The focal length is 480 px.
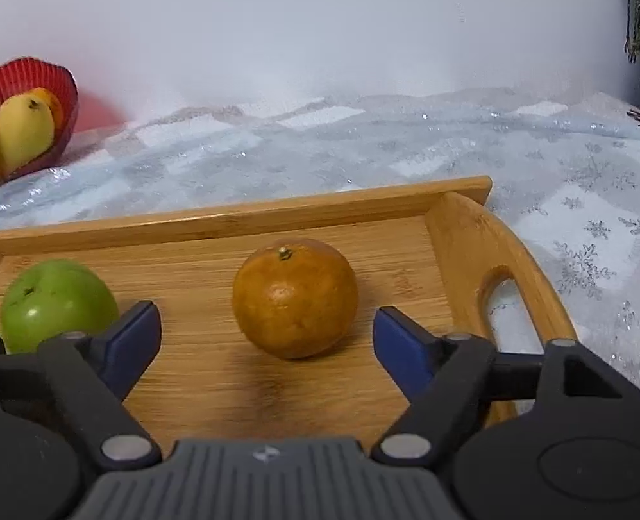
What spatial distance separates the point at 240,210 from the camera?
0.28 metres

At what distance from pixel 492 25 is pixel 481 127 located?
21.3 cm

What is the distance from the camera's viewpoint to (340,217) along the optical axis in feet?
0.93

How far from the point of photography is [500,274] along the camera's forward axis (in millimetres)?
209

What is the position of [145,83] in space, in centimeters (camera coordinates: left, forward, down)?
(23.1, 57.6, -23.3)

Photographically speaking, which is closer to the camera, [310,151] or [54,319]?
[54,319]

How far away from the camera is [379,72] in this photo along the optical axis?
0.56m

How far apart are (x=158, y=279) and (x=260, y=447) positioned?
225mm

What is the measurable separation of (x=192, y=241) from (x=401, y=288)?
0.13m

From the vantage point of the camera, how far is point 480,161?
1.157 ft

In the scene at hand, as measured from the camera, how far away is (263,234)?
11.34 inches

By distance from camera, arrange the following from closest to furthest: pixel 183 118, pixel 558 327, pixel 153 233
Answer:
pixel 558 327 → pixel 153 233 → pixel 183 118

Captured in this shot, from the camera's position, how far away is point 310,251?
19.8 centimetres

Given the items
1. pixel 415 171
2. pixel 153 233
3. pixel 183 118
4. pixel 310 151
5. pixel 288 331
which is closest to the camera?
pixel 288 331

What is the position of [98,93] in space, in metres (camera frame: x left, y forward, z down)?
(0.307, 0.584, -0.228)

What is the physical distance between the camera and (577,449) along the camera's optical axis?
0.190 ft

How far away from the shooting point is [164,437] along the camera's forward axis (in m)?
0.19

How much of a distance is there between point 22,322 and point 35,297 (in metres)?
0.01

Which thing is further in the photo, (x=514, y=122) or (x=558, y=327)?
(x=514, y=122)

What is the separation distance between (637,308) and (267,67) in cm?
50.2

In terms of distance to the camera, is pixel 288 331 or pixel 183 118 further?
pixel 183 118

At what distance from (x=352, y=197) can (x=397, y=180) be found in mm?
76

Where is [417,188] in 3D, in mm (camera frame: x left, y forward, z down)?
(-58, 278, -41)
